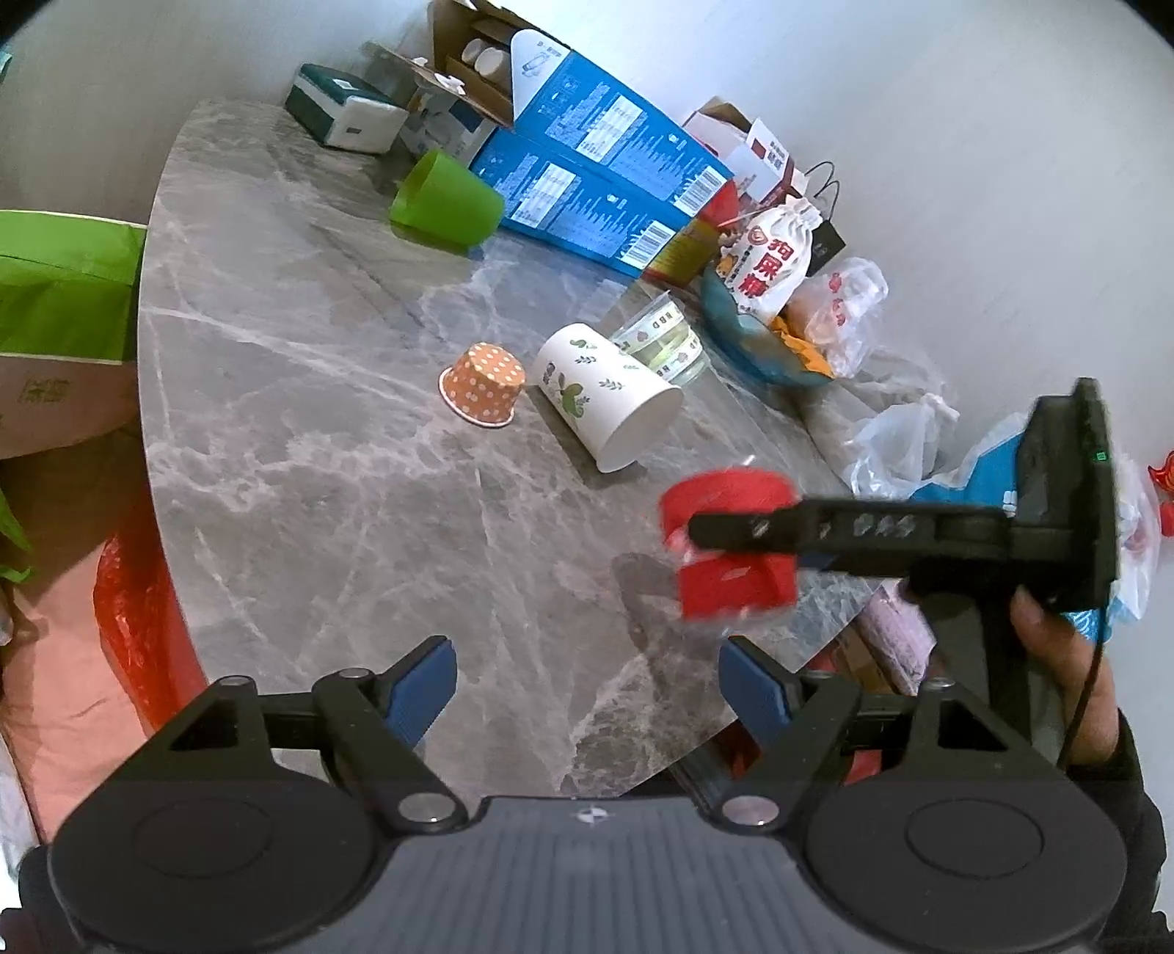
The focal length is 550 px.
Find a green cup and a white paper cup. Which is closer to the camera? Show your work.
Green cup: pixel (442, 200), depth ≈ 37.0 cm
White paper cup: pixel (613, 402), depth ≈ 30.5 cm
Comparison: 30.5 < 37.0
Closer to the camera: white paper cup
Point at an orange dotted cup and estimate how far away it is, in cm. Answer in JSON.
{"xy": [483, 385], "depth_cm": 28.6}
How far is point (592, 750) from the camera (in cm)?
21.6
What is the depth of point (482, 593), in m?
0.232
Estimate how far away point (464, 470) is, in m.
0.271
